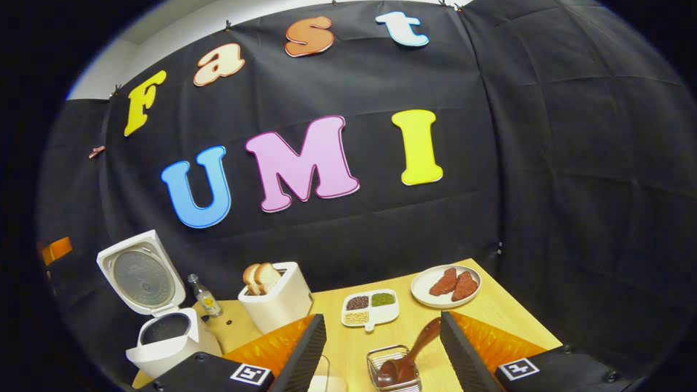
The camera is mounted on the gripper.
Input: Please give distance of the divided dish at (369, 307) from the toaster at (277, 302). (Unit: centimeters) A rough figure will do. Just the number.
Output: 24
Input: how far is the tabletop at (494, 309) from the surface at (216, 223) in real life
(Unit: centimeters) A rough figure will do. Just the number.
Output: 95
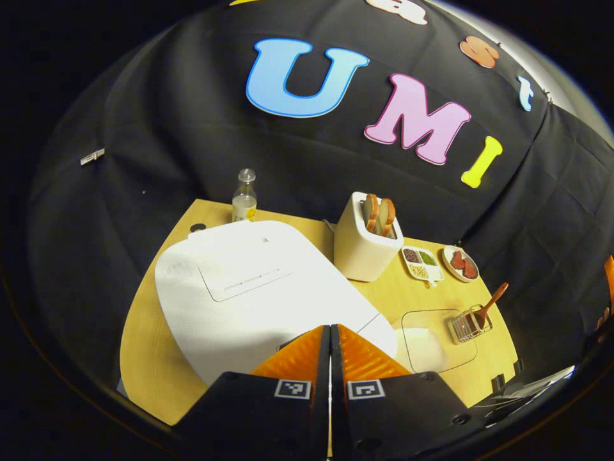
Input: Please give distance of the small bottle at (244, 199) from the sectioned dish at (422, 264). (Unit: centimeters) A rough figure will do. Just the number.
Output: 60
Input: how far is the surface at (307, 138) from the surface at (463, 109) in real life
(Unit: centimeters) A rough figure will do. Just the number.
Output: 54
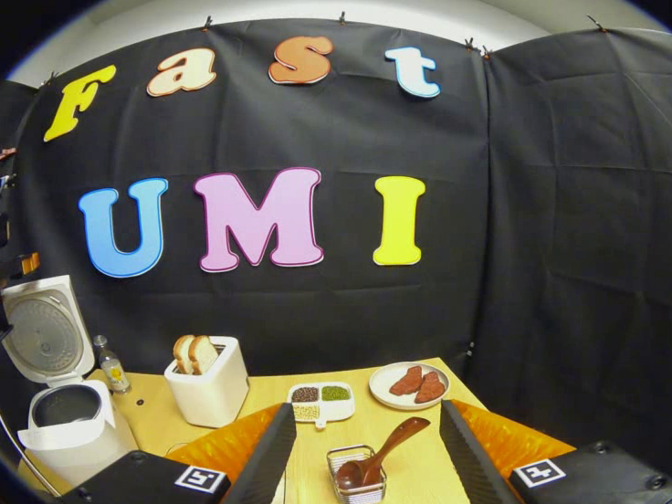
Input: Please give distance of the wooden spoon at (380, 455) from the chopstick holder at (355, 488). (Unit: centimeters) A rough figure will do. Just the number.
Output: 7
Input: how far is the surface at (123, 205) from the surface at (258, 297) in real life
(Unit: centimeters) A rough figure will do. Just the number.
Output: 54
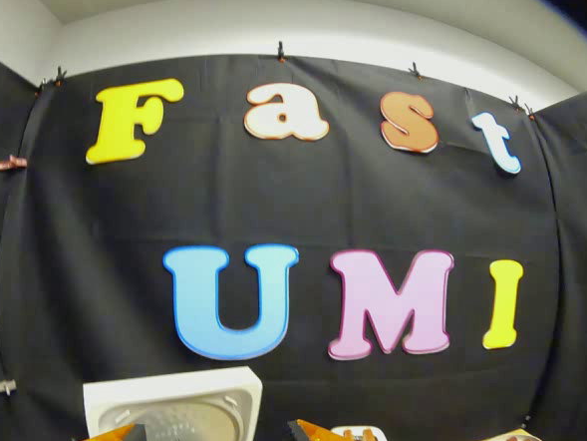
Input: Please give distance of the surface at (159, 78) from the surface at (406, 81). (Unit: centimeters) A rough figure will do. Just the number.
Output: 81
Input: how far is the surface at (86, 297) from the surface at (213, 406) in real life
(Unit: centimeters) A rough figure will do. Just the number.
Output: 56
